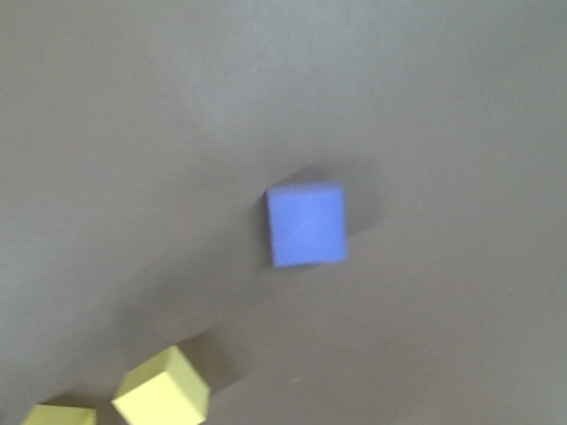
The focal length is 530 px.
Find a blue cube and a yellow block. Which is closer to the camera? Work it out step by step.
Blue cube: pixel (308, 231), depth ≈ 43.7 cm
Yellow block: pixel (161, 398), depth ≈ 48.7 cm
Compare the depths: 43.7 < 48.7
Answer: blue cube
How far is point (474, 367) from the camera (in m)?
0.534
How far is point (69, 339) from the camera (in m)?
0.539
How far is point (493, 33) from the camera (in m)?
0.443
